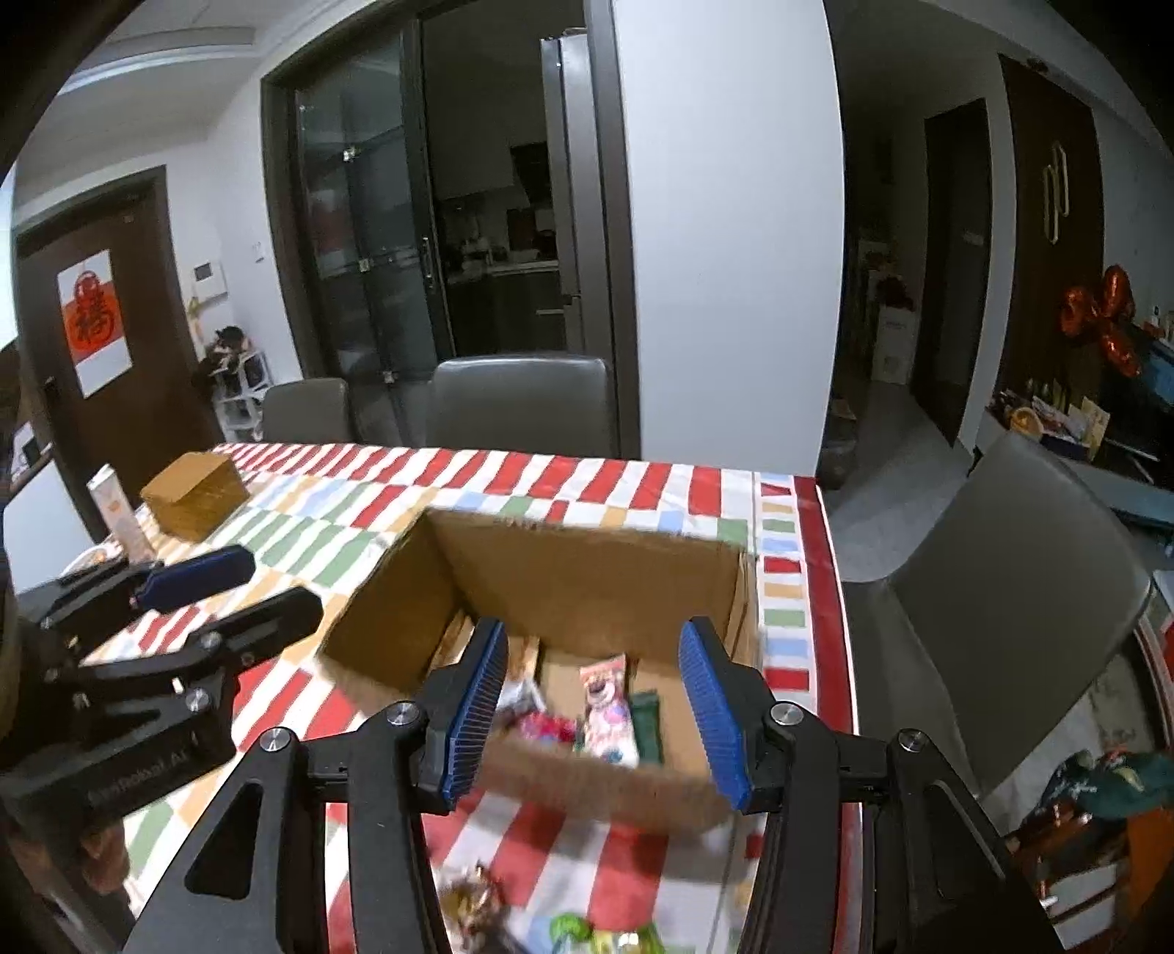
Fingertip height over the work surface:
22 cm.
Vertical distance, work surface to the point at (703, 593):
11 cm.
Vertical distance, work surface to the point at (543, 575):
10 cm.
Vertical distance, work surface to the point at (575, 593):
9 cm.
